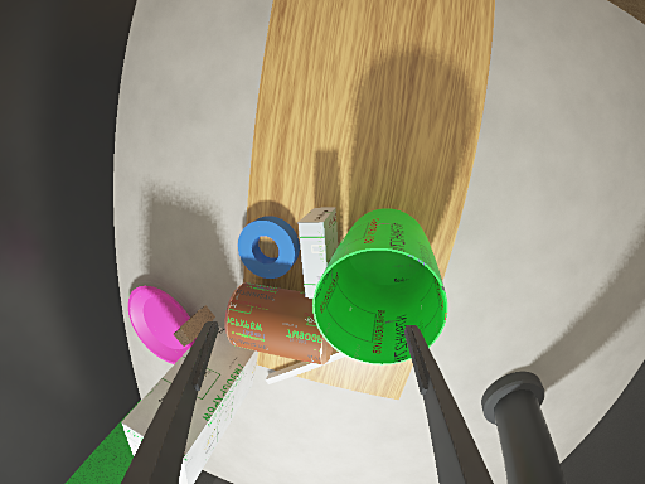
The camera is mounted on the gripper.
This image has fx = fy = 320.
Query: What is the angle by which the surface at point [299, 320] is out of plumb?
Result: About 47 deg
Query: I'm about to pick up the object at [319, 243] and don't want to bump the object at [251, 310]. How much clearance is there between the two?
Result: About 0.5 inches
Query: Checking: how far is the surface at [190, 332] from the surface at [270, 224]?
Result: About 6.7 inches
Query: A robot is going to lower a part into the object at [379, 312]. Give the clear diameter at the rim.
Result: About 3.5 inches
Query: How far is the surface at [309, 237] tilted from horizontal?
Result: About 0 deg
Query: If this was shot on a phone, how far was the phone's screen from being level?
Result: About 23 deg
